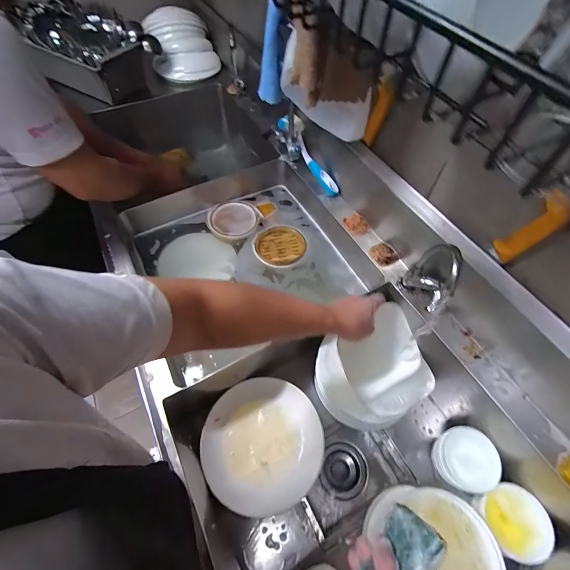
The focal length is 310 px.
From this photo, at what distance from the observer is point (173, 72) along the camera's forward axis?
1.19 metres

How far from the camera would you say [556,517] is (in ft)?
1.88

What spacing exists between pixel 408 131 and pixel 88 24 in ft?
4.06

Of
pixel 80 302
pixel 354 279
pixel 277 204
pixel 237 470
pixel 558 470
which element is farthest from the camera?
pixel 277 204

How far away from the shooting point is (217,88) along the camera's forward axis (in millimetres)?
1148

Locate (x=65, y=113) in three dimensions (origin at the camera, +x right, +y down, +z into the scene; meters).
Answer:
(-0.414, -0.325, 0.579)

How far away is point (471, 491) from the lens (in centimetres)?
62.0

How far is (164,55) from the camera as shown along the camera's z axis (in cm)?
116.4

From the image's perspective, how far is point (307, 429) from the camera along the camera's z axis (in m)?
0.70

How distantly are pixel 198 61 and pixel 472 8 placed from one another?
1.39 m

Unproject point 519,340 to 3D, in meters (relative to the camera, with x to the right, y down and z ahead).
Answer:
(0.458, 0.106, 0.601)

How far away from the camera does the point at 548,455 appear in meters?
0.57

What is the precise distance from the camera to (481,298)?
634 mm

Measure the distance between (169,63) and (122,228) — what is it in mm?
779

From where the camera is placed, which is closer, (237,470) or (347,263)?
(237,470)

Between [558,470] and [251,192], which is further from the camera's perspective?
[251,192]

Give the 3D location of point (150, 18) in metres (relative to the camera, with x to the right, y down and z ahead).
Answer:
(-0.517, -1.026, 1.155)

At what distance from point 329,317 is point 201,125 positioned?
1201 millimetres

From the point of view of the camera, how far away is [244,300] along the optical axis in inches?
15.94

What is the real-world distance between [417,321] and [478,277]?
153 millimetres

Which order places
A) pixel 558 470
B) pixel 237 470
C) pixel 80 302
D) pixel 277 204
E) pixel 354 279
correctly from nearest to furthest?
pixel 80 302
pixel 558 470
pixel 237 470
pixel 354 279
pixel 277 204

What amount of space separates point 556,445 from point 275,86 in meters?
0.91

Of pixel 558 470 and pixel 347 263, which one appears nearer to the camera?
pixel 558 470
